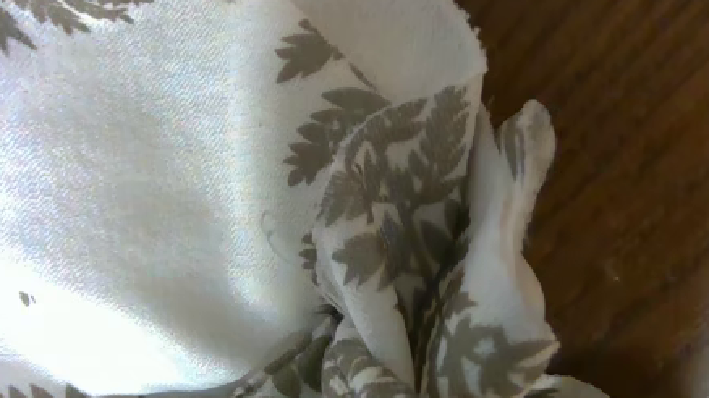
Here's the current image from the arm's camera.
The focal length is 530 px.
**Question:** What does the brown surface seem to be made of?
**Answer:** Wood

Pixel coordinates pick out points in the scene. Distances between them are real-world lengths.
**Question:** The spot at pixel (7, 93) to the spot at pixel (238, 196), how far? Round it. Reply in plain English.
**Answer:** roughly 2 in

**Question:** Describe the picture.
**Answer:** A close-up shows a crumpled white cloth with a grayish-green leaf print lying on a brown, wood-like surface.

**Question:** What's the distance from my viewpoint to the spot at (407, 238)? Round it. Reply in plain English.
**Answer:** It's about 3 in away.

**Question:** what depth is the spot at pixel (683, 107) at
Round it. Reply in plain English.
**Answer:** Its depth is about 3 in.

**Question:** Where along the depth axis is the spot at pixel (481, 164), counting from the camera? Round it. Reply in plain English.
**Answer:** Somewhere near 3 in.

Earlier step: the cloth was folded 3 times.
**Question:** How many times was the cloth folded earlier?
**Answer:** The cloth was folded 3 times.

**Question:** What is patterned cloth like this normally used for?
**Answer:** Making clothing or household linens

